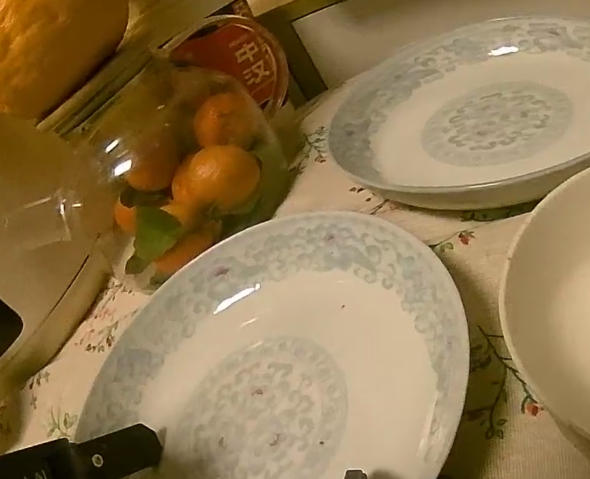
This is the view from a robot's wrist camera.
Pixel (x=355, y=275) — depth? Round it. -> roughly 8 inches
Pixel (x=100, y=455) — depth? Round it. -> roughly 7 inches
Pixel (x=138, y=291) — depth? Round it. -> roughly 13 inches
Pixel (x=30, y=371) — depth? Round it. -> roughly 13 inches
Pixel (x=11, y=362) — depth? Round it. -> roughly 13 inches
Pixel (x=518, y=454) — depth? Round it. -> roughly 6 inches
